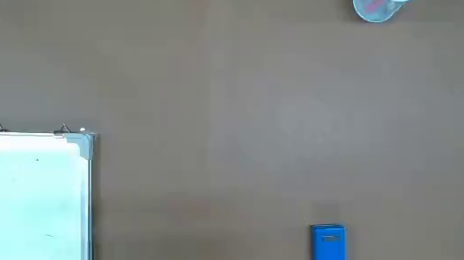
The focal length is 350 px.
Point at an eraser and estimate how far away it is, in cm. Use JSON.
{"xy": [328, 256], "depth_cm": 59.9}
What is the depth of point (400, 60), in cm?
61.8
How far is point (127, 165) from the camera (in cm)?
62.1
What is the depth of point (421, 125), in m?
0.623
